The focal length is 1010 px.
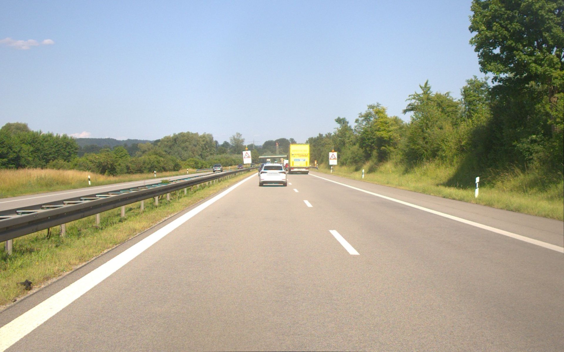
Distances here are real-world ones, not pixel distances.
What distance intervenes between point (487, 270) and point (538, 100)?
39883mm

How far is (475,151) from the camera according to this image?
65.4 m

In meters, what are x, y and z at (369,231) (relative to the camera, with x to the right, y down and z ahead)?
(1.92, 1.27, 21.67)

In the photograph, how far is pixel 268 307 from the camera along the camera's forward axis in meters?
10.4

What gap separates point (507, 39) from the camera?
46.9 m

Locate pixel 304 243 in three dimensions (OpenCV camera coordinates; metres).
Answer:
(0.44, 1.29, 18.44)

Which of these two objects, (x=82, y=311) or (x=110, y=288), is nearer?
(x=82, y=311)

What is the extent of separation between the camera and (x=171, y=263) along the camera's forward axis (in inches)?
581

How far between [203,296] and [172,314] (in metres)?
1.36

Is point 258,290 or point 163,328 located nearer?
point 163,328

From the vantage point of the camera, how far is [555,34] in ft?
145

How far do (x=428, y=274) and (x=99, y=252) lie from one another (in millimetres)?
5513

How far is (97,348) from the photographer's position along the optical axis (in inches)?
320

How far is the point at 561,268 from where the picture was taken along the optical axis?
14.4 meters

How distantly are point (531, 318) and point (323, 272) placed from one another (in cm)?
438

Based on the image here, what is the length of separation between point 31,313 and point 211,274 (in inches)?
152

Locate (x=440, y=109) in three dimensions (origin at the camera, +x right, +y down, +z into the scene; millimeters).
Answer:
(12495, -4879, 78630)

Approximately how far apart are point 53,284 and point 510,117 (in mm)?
46084

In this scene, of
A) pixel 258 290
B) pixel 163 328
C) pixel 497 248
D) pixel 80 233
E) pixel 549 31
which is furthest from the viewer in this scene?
pixel 549 31

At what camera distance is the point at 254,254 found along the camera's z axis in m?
16.2

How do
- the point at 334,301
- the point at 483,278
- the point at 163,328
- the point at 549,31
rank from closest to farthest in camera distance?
the point at 163,328
the point at 334,301
the point at 483,278
the point at 549,31

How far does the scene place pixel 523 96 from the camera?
48.4 metres

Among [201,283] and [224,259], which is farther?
[224,259]
